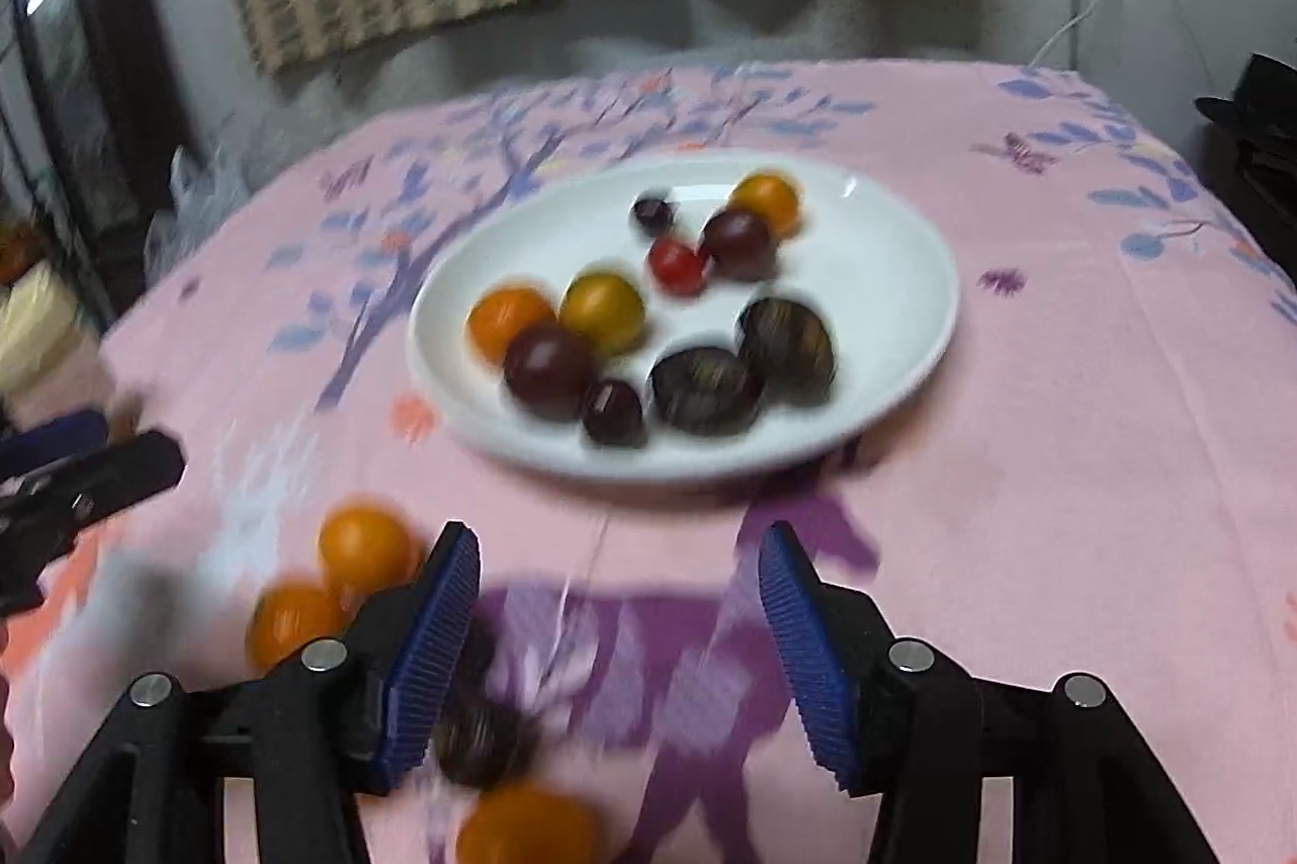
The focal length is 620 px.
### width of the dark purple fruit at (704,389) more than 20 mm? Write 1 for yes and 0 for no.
1

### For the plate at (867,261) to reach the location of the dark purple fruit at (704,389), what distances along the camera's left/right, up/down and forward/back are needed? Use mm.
Left: 95 mm; down: 63 mm; back: 69 mm.

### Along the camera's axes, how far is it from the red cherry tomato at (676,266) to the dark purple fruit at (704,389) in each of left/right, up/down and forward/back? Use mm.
Right: 4 mm; down: 58 mm; back: 68 mm.

